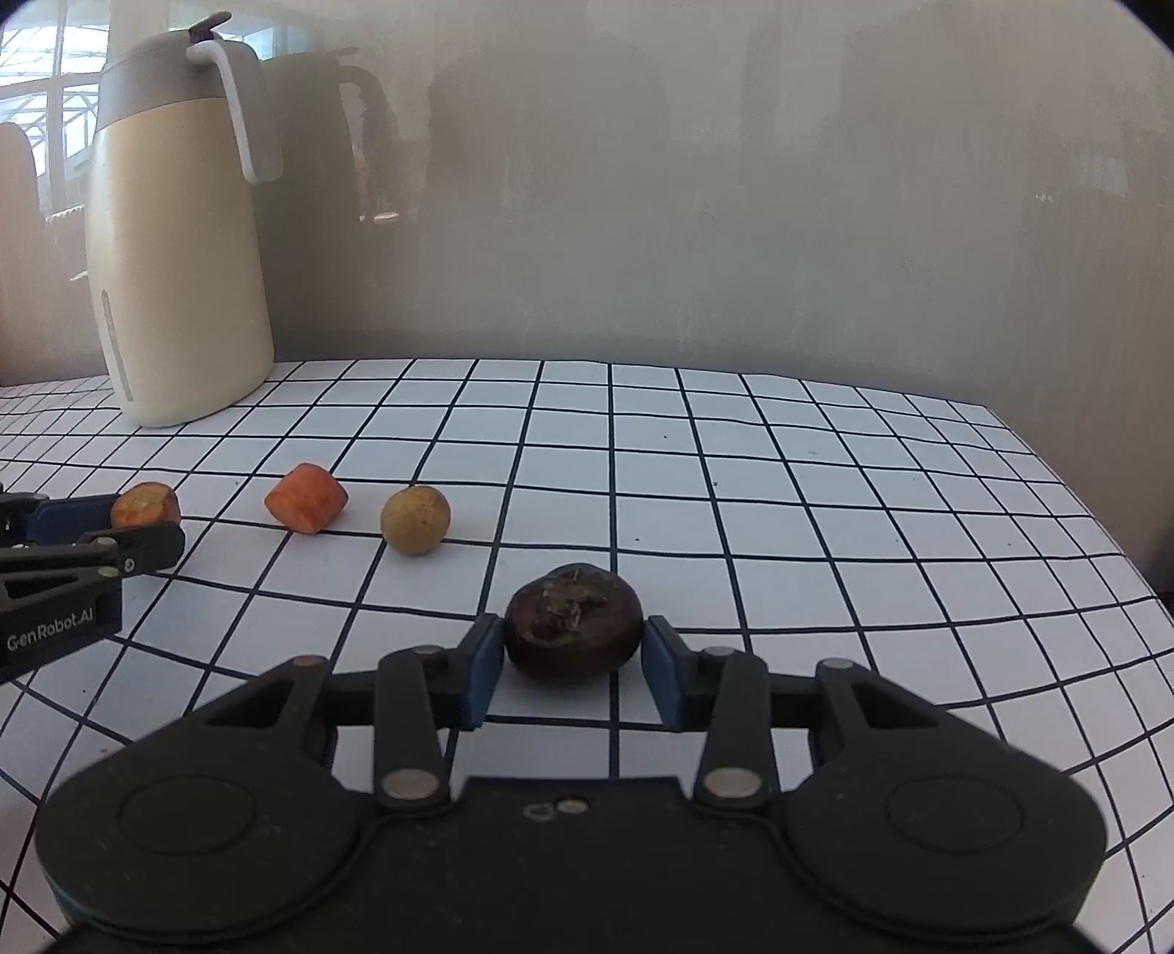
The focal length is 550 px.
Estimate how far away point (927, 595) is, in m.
0.198
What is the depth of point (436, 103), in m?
0.300
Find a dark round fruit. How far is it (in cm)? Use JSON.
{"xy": [573, 624], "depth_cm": 13.7}
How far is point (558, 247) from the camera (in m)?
0.359
